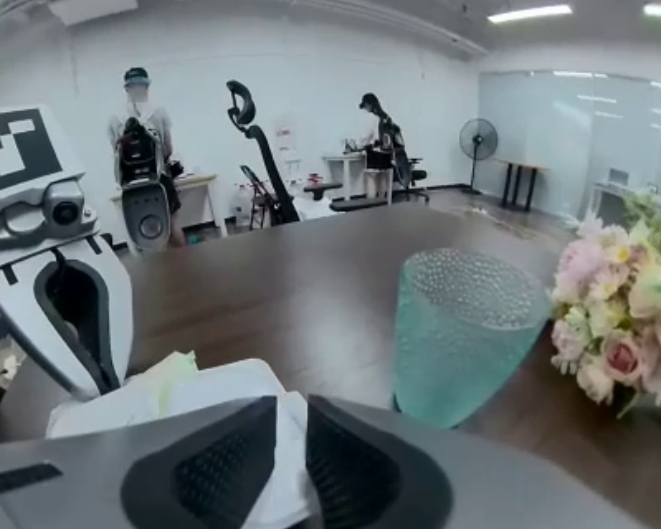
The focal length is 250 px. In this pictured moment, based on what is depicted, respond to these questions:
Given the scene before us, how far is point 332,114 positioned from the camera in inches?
136.33

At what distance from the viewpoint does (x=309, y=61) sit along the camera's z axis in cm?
305.5

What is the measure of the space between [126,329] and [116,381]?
0.118ft

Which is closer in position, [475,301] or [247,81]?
[475,301]

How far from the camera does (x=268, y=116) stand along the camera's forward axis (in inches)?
121.89

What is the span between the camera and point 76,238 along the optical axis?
120 millimetres

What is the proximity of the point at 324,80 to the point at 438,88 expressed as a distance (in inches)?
90.74

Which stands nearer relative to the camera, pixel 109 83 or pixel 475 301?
pixel 475 301

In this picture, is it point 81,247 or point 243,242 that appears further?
point 243,242

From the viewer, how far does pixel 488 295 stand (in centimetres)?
14.3

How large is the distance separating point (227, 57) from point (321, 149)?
1.845 metres

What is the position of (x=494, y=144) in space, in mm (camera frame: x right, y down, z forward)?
(3226, -2300, 4271)

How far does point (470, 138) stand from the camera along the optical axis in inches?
180.28

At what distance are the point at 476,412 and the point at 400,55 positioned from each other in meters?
5.117

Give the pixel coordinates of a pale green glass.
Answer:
(460,333)

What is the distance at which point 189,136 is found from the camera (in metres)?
2.723

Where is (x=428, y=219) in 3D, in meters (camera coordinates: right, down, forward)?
(0.224, -0.103, 0.556)

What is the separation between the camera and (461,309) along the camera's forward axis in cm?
15.5
